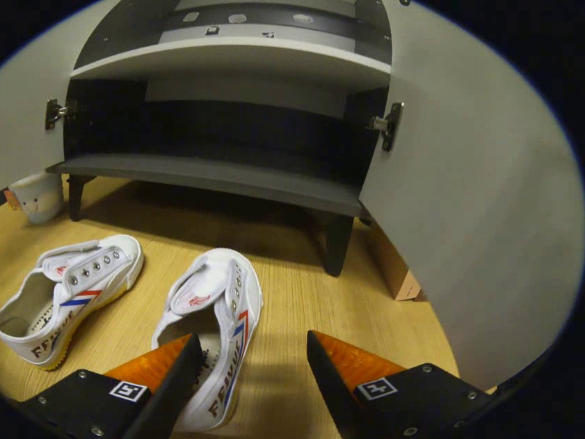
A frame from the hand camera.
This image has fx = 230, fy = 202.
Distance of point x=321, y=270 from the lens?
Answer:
approximately 324mm
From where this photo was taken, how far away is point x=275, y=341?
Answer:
approximately 200mm
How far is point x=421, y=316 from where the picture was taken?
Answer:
approximately 273mm
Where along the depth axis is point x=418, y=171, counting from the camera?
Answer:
approximately 156mm
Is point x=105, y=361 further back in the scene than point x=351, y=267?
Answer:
no
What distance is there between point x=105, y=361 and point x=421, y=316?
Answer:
approximately 414mm
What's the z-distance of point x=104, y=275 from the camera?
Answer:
approximately 155mm
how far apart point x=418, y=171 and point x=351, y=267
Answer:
approximately 234mm
